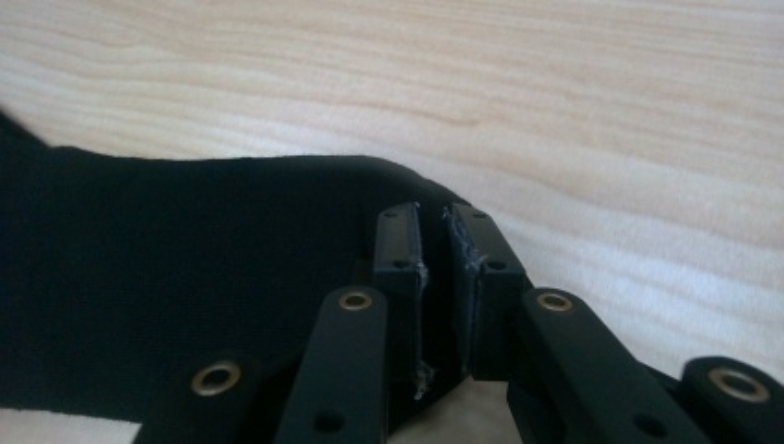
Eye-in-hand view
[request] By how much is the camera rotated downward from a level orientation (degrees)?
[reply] 64
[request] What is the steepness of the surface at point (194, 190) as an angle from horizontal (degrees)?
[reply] 5
